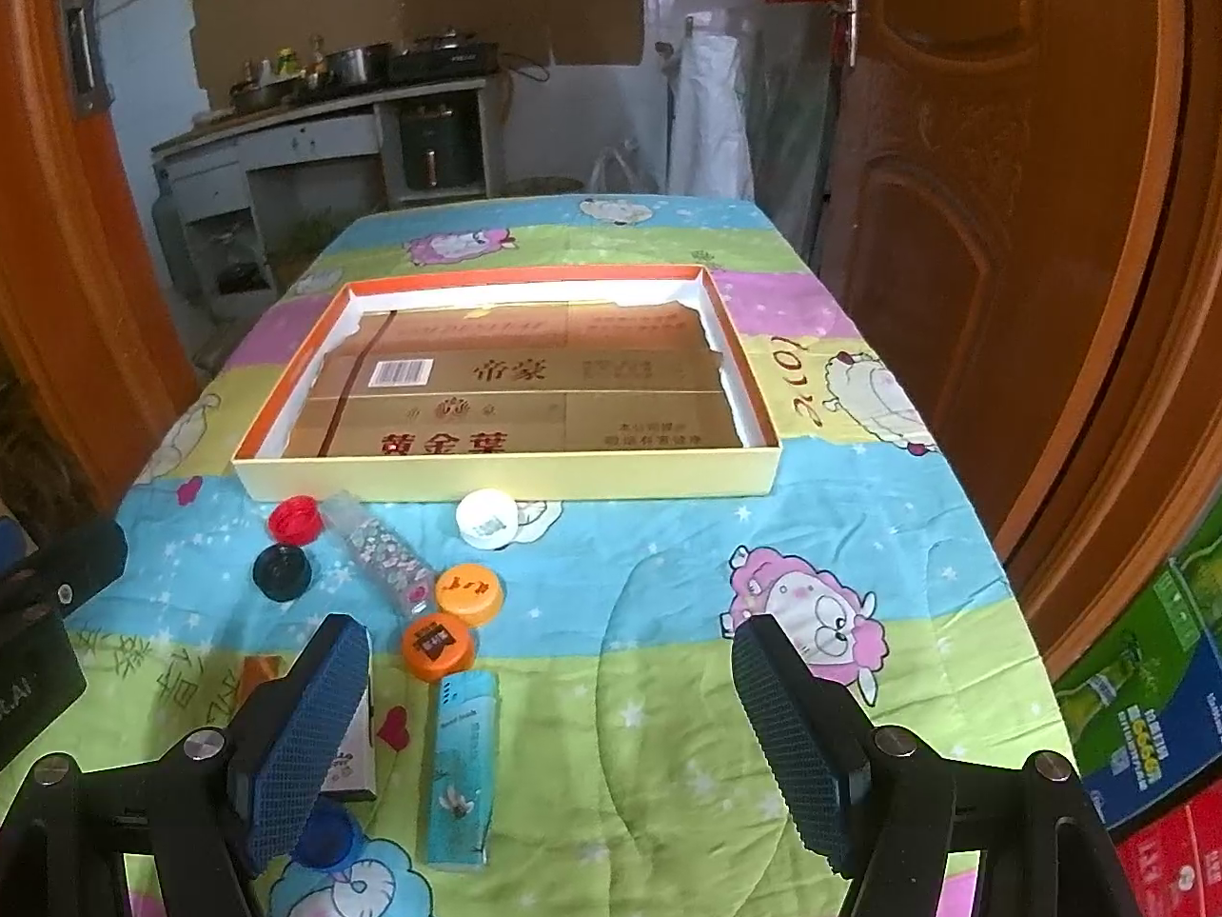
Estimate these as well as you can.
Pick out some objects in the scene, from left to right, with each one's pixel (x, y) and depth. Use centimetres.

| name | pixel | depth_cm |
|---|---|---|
| metal cooking pot | [246, 97] | 148.5 |
| black bottle cap | [283, 572] | 26.6 |
| red bottle cap | [296, 521] | 29.2 |
| blue bottle cap | [330, 839] | 17.3 |
| small white box | [351, 776] | 19.1 |
| metal cooking pot | [363, 65] | 146.5 |
| clear tube with beads | [384, 556] | 26.3 |
| orange bottle cap | [435, 646] | 23.3 |
| orange bottle cap | [471, 592] | 25.4 |
| white bottle cap | [486, 519] | 29.6 |
| shallow cardboard box | [639, 458] | 28.4 |

